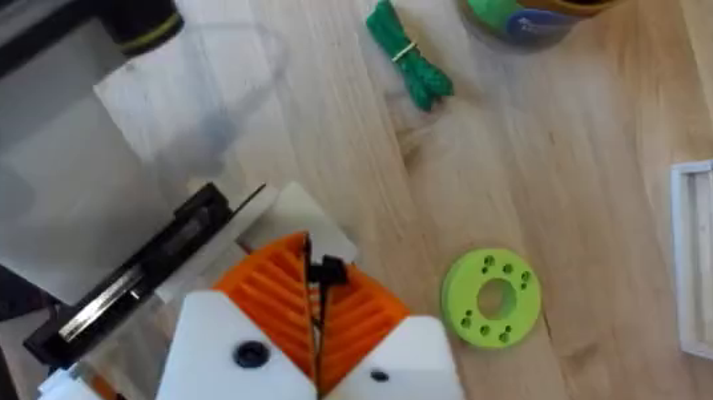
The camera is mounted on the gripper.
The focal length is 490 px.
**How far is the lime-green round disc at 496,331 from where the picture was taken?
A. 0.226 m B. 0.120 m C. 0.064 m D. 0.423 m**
D

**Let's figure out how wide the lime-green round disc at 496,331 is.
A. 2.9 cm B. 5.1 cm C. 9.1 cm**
C

